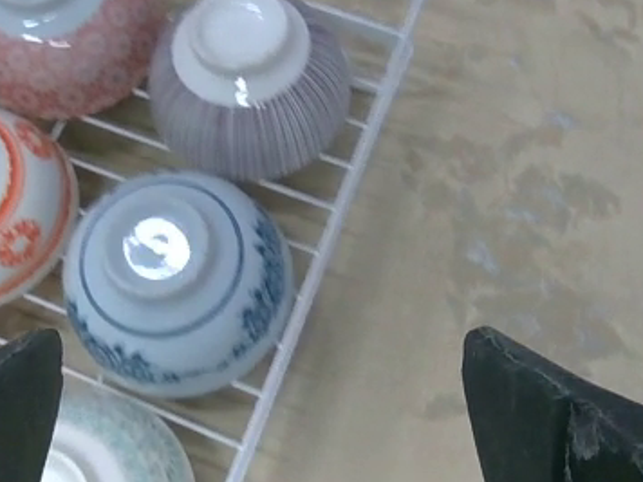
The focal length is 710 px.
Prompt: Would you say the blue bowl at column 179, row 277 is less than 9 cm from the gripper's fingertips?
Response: no

